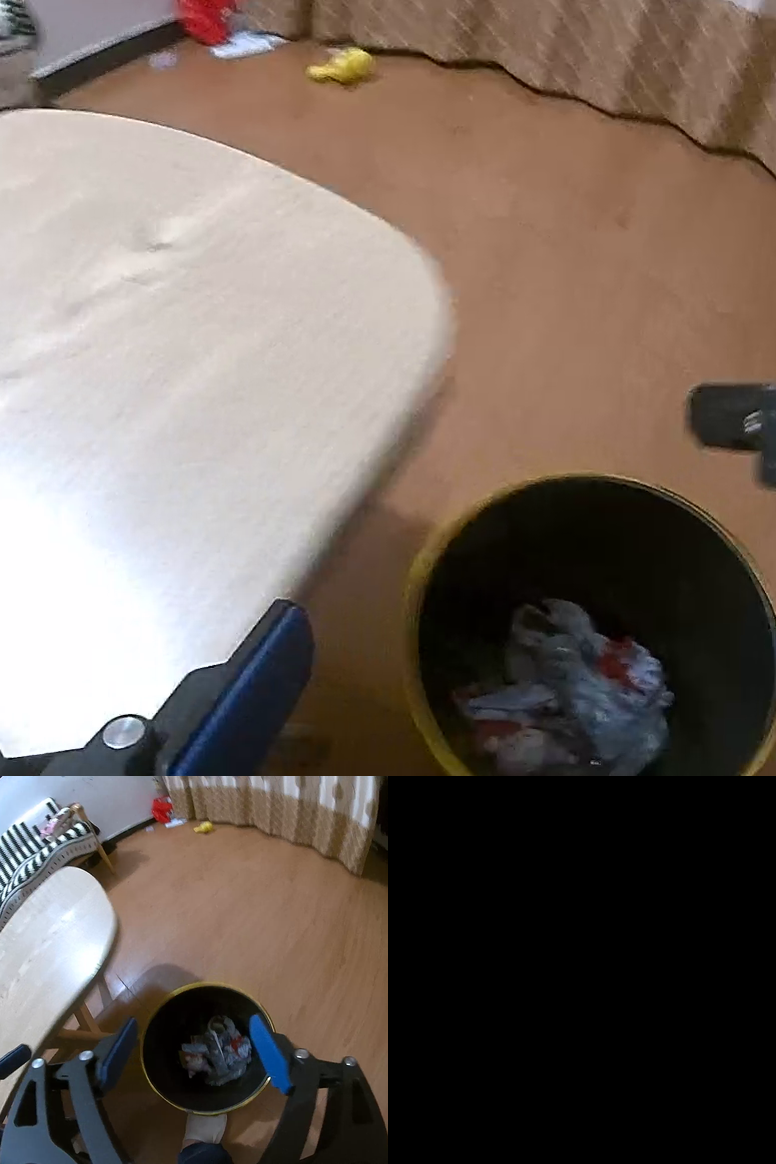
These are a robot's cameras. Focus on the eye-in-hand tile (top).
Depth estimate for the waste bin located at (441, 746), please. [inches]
11.2in.

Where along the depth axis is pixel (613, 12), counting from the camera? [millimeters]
1321mm.

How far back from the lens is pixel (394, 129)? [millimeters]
1367mm.

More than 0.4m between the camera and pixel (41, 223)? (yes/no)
No.

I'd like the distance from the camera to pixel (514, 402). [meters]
0.803m.

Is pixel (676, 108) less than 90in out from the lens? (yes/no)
Yes.

